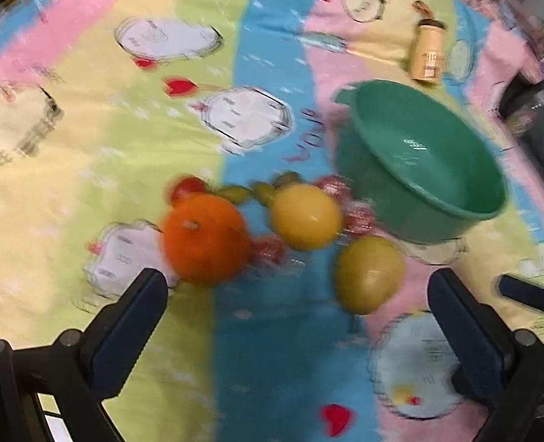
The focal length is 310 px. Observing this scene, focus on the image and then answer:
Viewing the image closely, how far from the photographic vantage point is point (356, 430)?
0.592 ft

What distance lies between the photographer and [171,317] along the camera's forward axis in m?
0.20

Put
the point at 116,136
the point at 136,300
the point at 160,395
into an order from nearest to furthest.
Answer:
the point at 136,300 → the point at 160,395 → the point at 116,136

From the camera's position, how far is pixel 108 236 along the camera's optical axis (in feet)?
0.72

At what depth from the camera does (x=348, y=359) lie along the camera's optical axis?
21.2 cm

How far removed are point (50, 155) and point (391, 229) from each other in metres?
0.34

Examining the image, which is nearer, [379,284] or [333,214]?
[379,284]

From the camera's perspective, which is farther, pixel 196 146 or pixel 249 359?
pixel 196 146

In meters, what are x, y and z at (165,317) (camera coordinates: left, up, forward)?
(0.074, -0.068, 0.199)

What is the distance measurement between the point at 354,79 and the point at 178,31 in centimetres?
29.9

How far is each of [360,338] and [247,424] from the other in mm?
108

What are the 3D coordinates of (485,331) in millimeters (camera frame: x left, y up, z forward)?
(-58, -33, 68)

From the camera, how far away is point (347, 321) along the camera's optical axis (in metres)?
0.23

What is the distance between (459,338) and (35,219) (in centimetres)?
28.7

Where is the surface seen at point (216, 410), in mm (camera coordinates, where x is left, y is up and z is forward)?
(38, -123, 172)

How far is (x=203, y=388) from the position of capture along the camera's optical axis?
0.588 feet

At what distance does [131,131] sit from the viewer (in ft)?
0.93

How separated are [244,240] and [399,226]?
5.81 inches

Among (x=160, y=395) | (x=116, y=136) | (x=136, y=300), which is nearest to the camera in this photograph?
(x=136, y=300)

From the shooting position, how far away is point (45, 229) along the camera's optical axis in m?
0.21

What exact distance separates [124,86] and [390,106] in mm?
330

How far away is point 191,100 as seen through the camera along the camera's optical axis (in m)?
0.33
